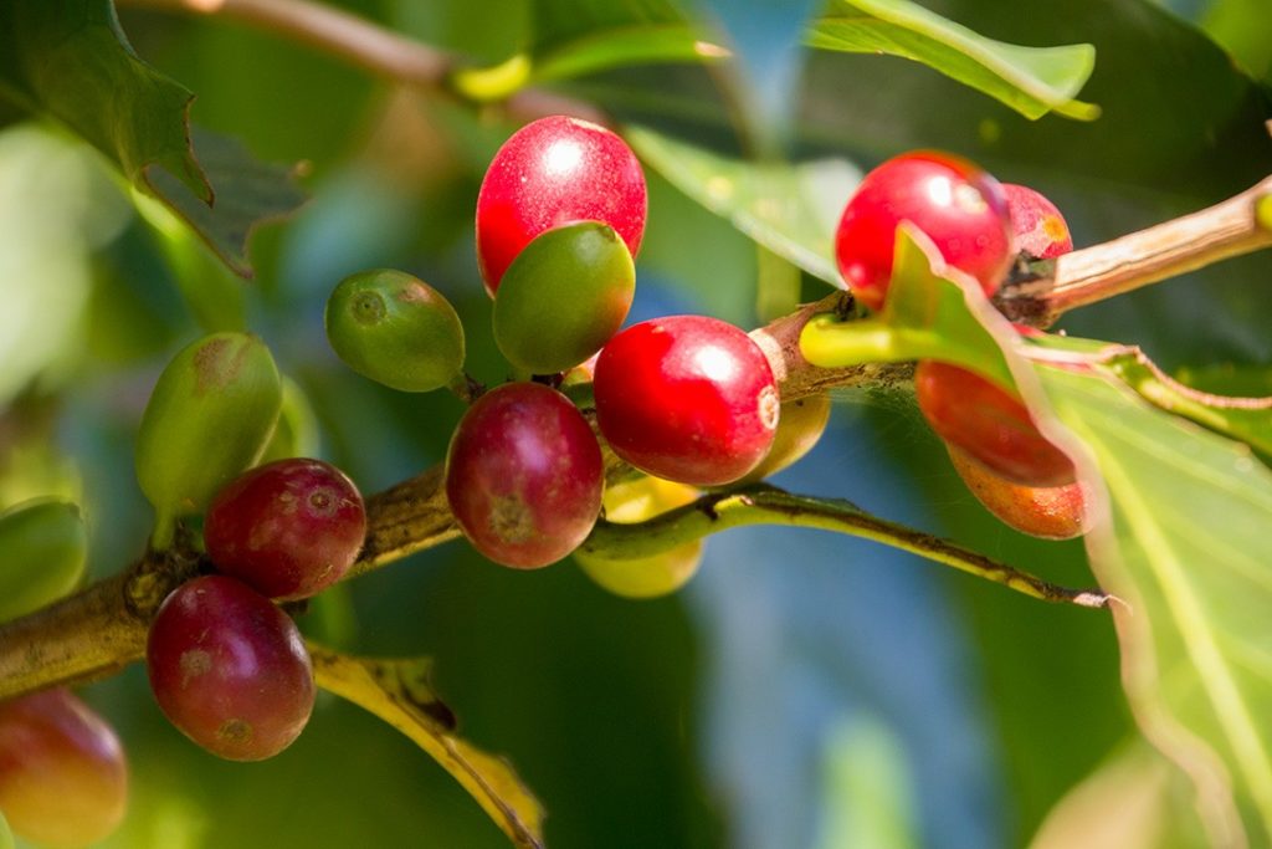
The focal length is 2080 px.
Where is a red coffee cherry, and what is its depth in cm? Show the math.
Position in the image: (687, 400)
Opposite edges: (596, 362), (773, 434)
Apparent size = sqrt((773 - 596)^2 + (434 - 362)^2) = 191 px
Real size: about 1.3 cm
Distance = focal length * real size / apparent size = 2080 * 1.3 / 191 = 14.2 cm
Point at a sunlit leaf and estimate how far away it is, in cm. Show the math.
Position in the image: (762, 197)
Opposite edges: (625, 133), (834, 229)
Apparent size = sqrt((834 - 625)^2 + (229 - 133)^2) = 230 px
Real size: about 2.5 cm
Distance = focal length * real size / apparent size = 2080 * 2.5 / 230 = 22.6 cm
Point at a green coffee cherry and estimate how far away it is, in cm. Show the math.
Position in the image: (205, 424)
Opposite edges: (154, 543), (254, 337)
Apparent size = sqrt((254 - 154)^2 + (543 - 337)^2) = 229 px
Real size: about 1.8 cm
Distance = focal length * real size / apparent size = 2080 * 1.8 / 229 = 16.3 cm
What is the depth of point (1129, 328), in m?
0.225
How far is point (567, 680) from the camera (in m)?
0.260
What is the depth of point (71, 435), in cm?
27.7
